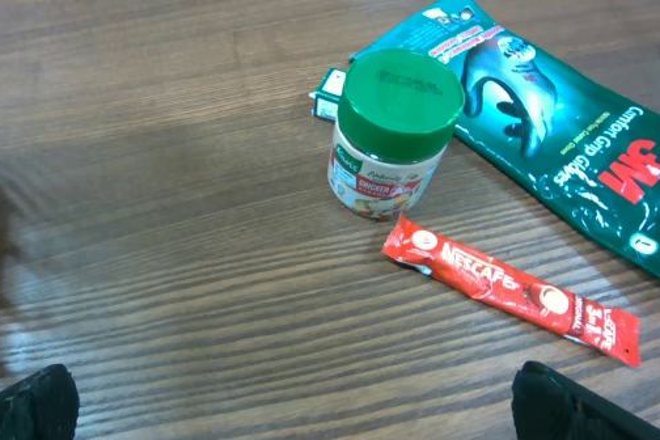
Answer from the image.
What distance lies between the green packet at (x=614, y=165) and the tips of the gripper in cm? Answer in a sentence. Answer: The fingertips are 31.0 centimeters from the green packet at (x=614, y=165).
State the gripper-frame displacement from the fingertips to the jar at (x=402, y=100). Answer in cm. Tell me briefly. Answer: 5.5 centimeters to the right, 3.8 centimeters up and 16.2 centimeters forward.
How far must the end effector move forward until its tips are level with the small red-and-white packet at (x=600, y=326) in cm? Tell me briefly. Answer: Looks like 12.4 centimeters.
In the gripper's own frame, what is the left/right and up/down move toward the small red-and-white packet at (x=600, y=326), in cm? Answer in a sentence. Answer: Aligning the claw with the small red-and-white packet at (x=600, y=326) in the tool frame takes 17.4 centimeters to the right and 8.0 centimeters down.
